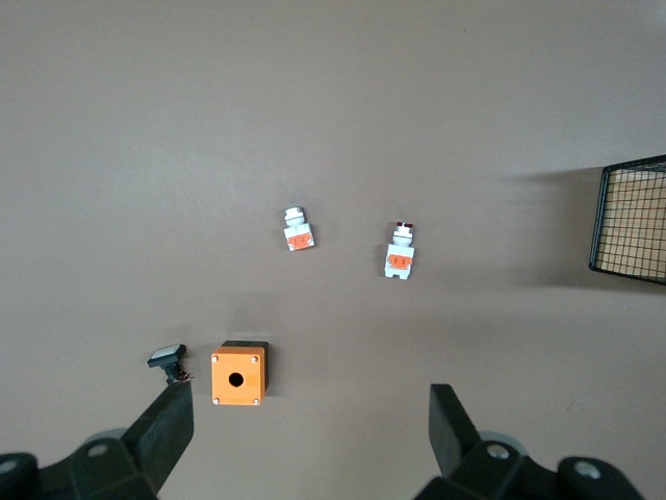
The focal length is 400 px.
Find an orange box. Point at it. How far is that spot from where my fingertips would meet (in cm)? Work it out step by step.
Where the fingertips would meet: pixel (310, 407), depth ≈ 16.4 cm
Orange box: pixel (239, 364), depth ≈ 58.1 cm
Ahead = object depth - fingertip depth = 58.1 - 16.4 = 41.7 cm
Right of the fingertips ≈ -12.9 cm
Down from the fingertips ≈ 9.6 cm
Straight-line distance = sqrt(ahead^2 + right^2 + down^2) = sqrt(41.7^2 + (-12.9)^2 + 9.6^2) = 44.7 cm
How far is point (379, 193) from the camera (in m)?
0.612
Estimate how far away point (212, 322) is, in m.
0.639
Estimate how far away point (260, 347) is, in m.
0.621
